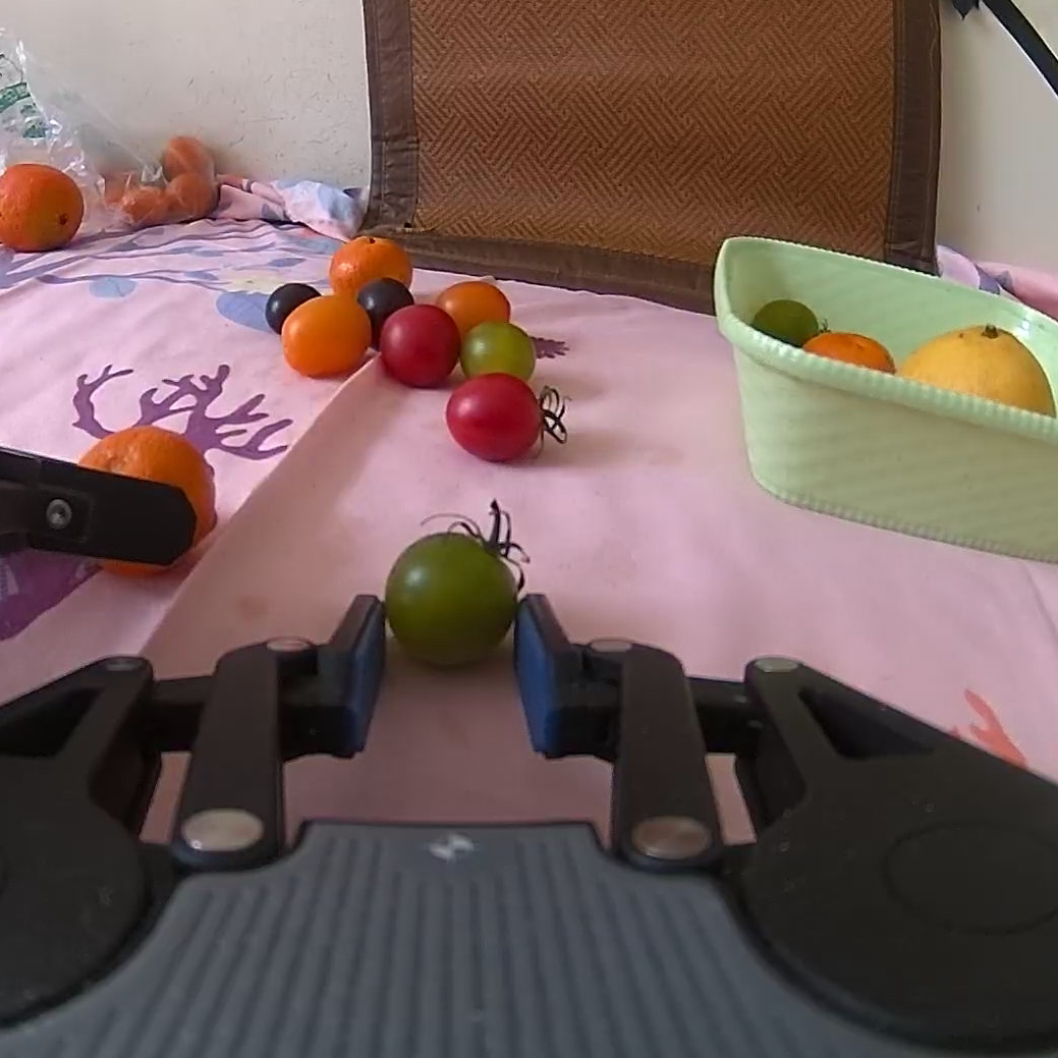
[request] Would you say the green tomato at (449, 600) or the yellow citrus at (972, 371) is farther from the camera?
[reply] The yellow citrus
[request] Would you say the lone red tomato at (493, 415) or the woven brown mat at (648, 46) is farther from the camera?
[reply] The woven brown mat
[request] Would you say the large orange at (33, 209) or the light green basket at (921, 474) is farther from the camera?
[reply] The large orange
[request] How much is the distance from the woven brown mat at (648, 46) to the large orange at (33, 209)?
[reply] 40.8 centimetres
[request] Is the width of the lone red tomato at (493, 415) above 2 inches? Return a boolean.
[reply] False
